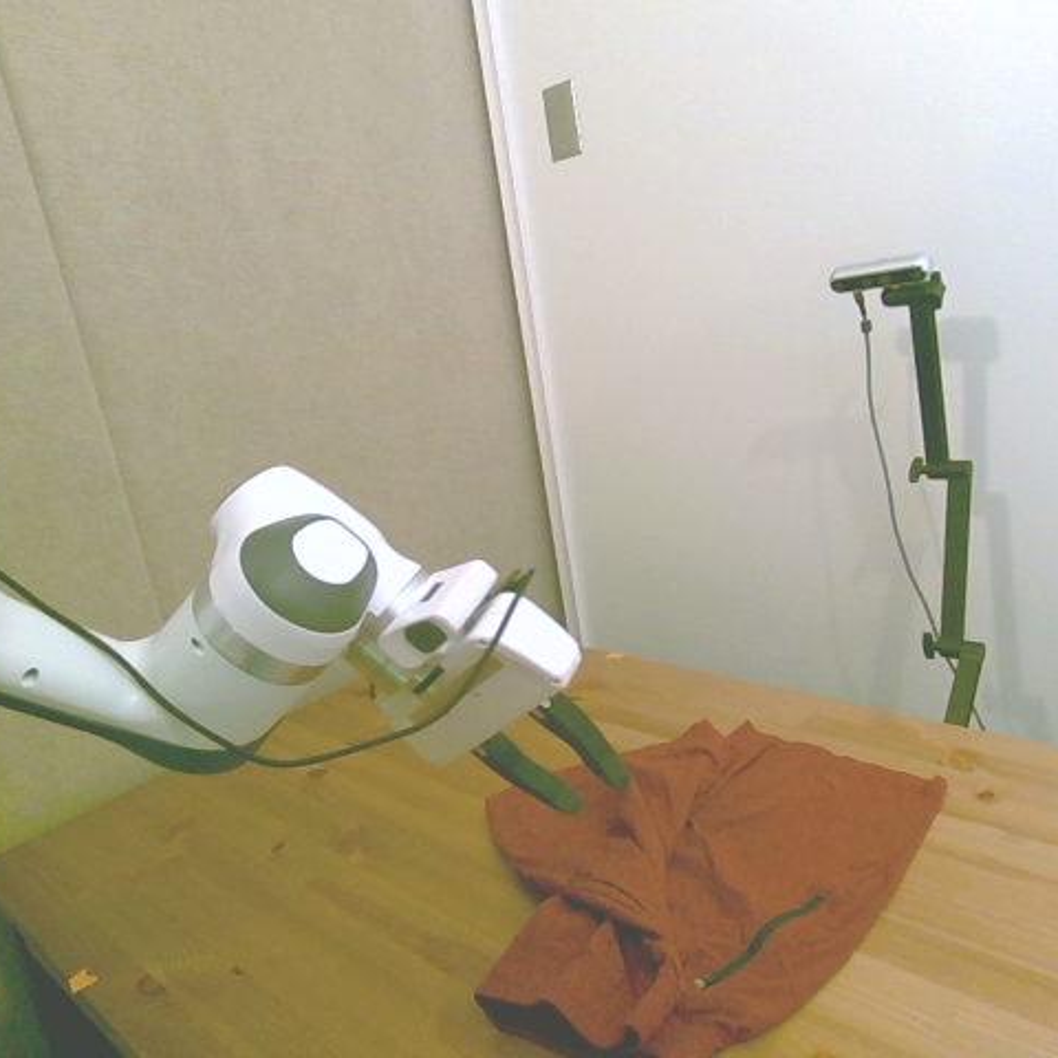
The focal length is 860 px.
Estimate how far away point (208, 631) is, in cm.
52.5
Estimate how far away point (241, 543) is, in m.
0.54
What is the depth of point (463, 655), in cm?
62.4
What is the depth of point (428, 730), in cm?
70.0
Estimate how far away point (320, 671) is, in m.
0.56
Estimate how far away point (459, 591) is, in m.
0.60
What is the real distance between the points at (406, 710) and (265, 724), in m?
0.15
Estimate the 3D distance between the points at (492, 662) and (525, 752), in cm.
12.6
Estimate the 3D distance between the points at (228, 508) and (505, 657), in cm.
21.8
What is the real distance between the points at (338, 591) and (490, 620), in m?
0.11
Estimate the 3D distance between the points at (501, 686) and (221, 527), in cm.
22.3
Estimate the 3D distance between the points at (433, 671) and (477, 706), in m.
0.05
